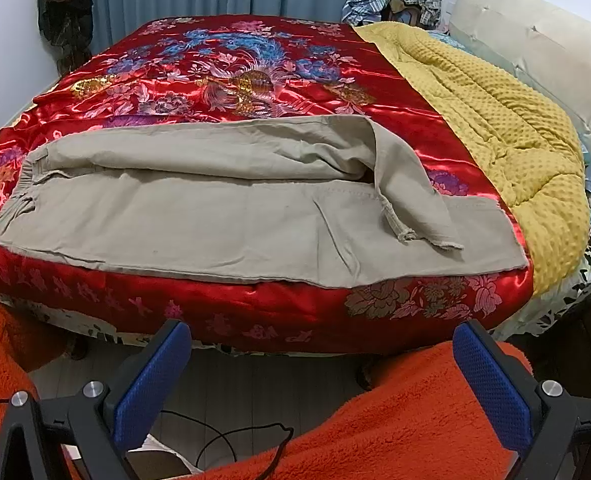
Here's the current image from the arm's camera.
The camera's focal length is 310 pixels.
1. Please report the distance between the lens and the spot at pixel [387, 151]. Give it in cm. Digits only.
40.6
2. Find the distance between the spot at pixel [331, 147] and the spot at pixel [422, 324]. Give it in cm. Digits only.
31.7
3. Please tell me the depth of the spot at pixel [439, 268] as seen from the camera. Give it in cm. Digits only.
37.9
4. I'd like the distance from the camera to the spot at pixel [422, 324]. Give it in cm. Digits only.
41.4
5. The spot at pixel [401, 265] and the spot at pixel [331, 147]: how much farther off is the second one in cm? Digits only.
12.5
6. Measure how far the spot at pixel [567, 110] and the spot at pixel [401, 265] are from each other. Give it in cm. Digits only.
91.8
